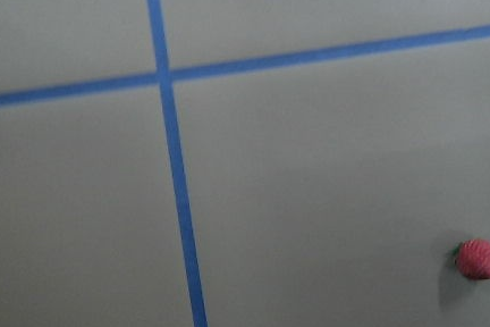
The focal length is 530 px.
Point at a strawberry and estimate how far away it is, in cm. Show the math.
Position in the image: (478, 259)
Endpoints: (475, 238), (480, 279)
Apparent span = sqrt((480 - 475)**2 + (279 - 238)**2) = 41 px
Physical span ~ 2.9 cm
Distance = focal length * physical span / apparent span = 530 * 2.9 / 41 = 37.5 cm
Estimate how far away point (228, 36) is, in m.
0.398
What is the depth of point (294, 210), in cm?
39.8
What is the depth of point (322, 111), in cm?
40.1
